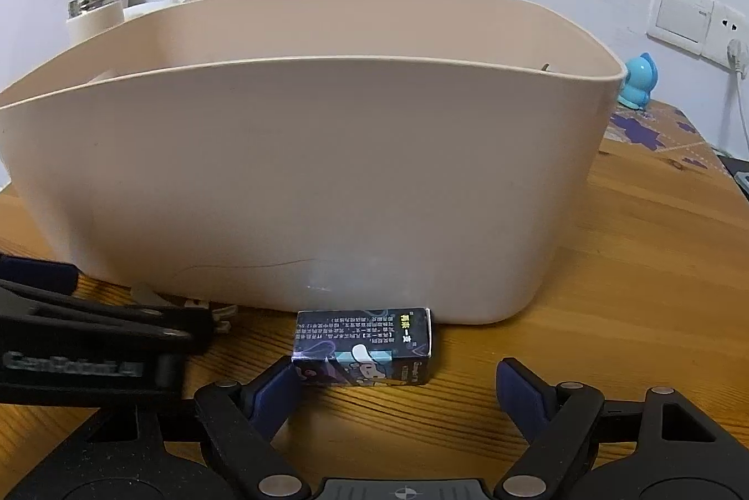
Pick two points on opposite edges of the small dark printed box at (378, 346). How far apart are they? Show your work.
Real span ≈ 4.9 cm
Edges: (292, 349), (430, 345)
Apparent span = √((430 − 292)² + (349 − 345)²) = 138 px
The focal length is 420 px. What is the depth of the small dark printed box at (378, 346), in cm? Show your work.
Depth = focal length × real span / apparent span = 420 × 4.9 / 138 = 14.9 cm
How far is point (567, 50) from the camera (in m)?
0.177
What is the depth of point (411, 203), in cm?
12.5
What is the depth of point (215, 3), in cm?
24.4
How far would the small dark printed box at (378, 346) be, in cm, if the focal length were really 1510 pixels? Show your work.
Depth = focal length × real span / apparent span = 1510 × 4.9 / 138 = 53.6 cm
